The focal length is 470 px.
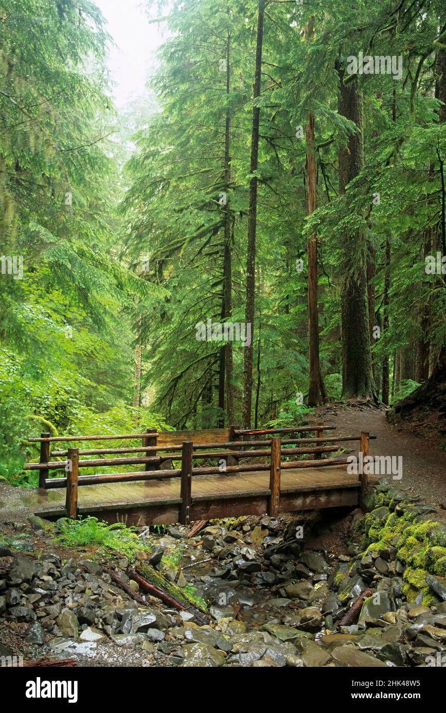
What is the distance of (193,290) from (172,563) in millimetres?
7813

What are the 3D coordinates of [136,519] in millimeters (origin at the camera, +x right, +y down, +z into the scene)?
(-1265, 2384, 6809)

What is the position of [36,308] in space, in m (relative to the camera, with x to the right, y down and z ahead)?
(-3.33, -0.86, 8.34)

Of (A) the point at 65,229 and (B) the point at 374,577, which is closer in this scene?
(A) the point at 65,229

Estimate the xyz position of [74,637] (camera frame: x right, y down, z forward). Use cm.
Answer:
(-138, 261, 433)

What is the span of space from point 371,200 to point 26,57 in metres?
6.21

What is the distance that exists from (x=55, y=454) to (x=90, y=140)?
462cm

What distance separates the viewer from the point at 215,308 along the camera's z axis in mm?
14711

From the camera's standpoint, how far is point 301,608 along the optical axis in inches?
277

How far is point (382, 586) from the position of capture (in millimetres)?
6289

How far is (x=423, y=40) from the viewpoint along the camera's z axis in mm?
7457

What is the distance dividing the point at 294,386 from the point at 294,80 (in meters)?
10.1

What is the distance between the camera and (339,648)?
495 centimetres

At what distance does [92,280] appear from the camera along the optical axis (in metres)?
5.53

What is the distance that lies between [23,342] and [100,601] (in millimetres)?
2928

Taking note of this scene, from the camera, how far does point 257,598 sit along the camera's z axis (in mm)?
7590

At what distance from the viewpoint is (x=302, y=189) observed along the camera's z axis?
14.7 meters

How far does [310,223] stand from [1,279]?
6.83 metres

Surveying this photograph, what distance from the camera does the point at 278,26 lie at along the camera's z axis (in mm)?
11891

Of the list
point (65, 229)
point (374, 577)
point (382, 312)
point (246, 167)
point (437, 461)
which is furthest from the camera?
point (382, 312)

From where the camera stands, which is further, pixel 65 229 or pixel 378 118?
pixel 378 118
